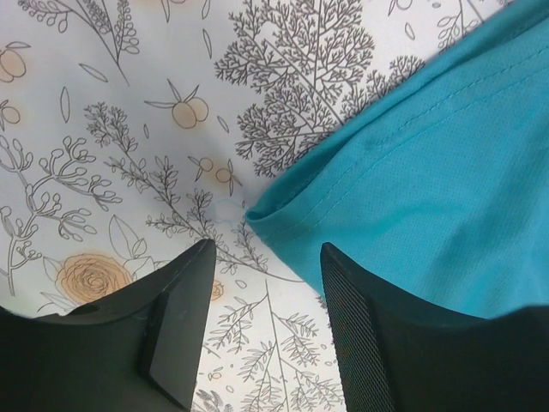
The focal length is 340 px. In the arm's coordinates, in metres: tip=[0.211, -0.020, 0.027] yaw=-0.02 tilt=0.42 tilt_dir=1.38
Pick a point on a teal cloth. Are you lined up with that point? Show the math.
Teal cloth: at (427, 188)
Spot straight below the gripper: (262, 234)
Gap right in the picture: about 0.077 m
Gap up in the picture: about 0.022 m
Picture right, in the arm's axes = (cos(yaw), sin(yaw)) = (cos(-0.02), sin(-0.02)) = (1.000, -0.020)
Picture up, in the arm's axes = (-sin(yaw), cos(yaw)) = (0.020, 1.000)
Move = gap right * picture right + gap up * picture up = 0.077 * (1.000, -0.020) + 0.022 * (0.020, 1.000) = (0.077, 0.020) m
New position = tip + move = (0.211, -0.020) + (0.077, 0.020) = (0.288, 0.000) m
Distance to move = sqrt(0.077^2 + 0.020^2) = 0.080 m
Lined up (within 0.02 m)? 0.080 >= 0.02, so no
